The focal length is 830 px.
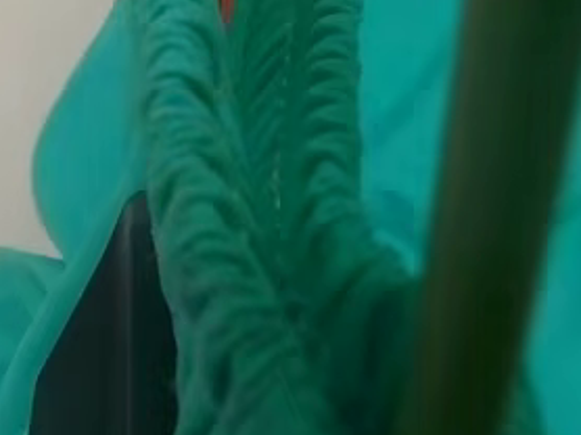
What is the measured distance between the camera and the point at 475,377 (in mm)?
67

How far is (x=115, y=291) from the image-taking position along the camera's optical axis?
7.0 centimetres

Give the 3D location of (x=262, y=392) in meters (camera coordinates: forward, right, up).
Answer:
(0.065, -0.002, -0.013)

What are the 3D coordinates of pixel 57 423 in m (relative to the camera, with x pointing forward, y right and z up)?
(0.067, -0.019, -0.017)

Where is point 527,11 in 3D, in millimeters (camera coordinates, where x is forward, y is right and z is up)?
(56, 15, 14)

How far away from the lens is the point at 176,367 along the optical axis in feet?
0.23

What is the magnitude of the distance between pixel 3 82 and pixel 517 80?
0.21 meters

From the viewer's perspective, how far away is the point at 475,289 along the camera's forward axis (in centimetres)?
6.3

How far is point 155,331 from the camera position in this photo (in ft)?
0.23

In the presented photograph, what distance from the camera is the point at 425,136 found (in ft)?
0.66

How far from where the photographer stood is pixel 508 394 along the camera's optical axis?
68mm

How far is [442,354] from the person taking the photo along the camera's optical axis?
0.07m

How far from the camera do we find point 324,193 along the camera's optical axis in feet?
0.24
